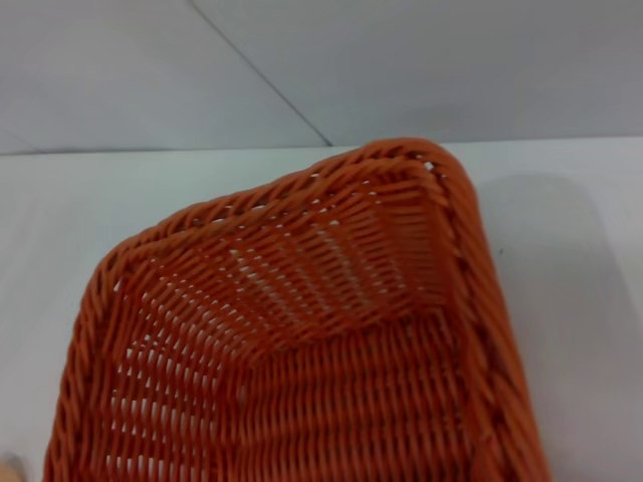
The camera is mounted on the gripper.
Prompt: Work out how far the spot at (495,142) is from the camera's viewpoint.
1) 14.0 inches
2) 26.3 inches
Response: 1

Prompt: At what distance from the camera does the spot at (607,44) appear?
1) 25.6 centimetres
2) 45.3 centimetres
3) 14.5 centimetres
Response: 1

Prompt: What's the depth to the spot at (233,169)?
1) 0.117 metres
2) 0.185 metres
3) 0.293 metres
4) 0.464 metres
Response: 4

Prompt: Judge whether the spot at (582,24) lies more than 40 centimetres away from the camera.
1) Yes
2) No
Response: 2

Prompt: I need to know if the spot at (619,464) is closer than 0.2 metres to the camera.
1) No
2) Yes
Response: 1

